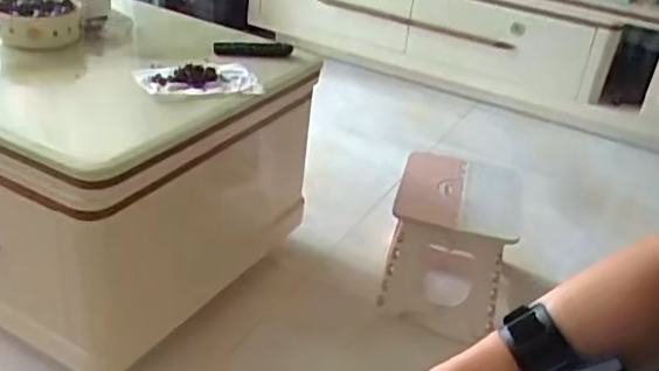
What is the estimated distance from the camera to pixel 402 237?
1.179 m

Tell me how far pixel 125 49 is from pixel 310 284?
0.561 metres

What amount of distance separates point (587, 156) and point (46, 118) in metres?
1.301

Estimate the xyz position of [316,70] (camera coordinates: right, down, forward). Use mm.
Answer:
(-24, -206, 1227)

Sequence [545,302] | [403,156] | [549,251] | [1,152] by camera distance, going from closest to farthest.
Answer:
[545,302] < [1,152] < [549,251] < [403,156]

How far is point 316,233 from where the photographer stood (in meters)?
1.443

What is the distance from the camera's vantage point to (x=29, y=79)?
1.133 m

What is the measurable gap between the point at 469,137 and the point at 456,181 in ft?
1.956

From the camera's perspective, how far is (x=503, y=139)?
5.804ft

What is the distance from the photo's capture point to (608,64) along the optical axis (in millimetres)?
1891

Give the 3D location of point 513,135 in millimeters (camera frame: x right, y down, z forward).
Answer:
(482, -130, 1797)

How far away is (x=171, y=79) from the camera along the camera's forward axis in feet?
3.477

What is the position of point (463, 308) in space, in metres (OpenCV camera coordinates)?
(0.237, 0.218, 1.216)

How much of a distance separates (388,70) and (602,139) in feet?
1.966

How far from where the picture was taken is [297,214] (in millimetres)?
1347

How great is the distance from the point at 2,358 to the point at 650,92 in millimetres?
1681

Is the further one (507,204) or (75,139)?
(507,204)

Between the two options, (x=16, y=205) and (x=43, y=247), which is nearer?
(x=16, y=205)

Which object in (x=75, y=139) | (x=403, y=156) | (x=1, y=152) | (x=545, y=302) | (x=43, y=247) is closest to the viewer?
(x=545, y=302)

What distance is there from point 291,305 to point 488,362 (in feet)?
2.779

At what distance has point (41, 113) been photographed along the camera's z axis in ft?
3.353

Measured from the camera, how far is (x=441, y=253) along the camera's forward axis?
46.87 inches

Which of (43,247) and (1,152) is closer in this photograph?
(1,152)
